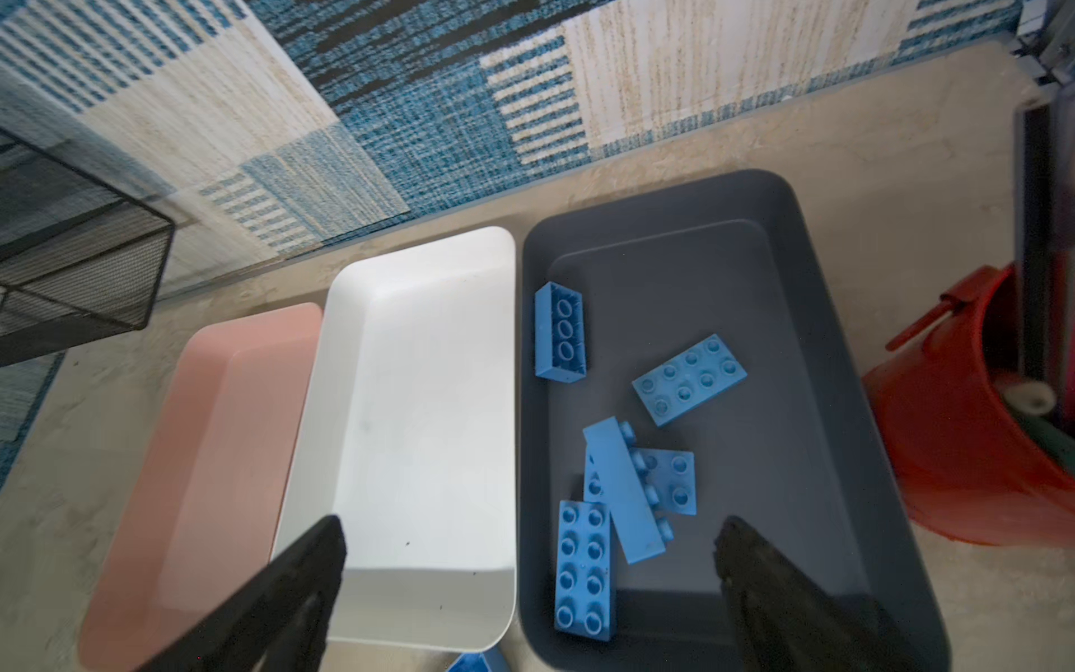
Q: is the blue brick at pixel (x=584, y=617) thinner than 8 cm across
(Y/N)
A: Y
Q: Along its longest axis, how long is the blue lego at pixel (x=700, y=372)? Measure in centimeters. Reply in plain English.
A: Around 6.3 cm, longest side.
